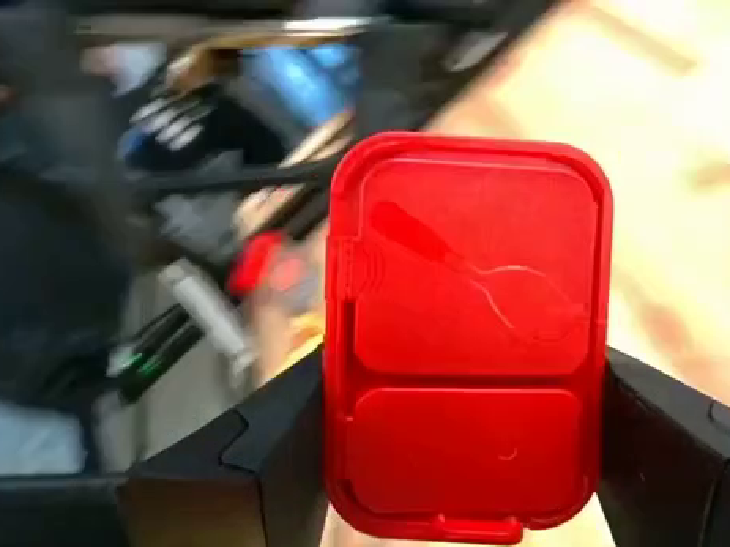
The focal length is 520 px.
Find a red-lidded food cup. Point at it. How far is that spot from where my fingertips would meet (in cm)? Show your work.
Where the fingertips would meet: pixel (467, 368), depth: about 10.9 cm
Red-lidded food cup: pixel (465, 355), depth: about 8.5 cm
Ahead = object depth - fingertip depth = 8.5 - 10.9 = -2.4 cm
Right of the fingertips: about -0.2 cm
Down from the fingertips: about -0.6 cm
Straight-line distance = sqrt(ahead^2 + right^2 + down^2) = sqrt((-2.4)^2 + (-0.2)^2 + (-0.6)^2) = 2.5 cm
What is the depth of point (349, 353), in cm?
8.6
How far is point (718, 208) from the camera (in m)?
0.35
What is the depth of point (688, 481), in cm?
6.6
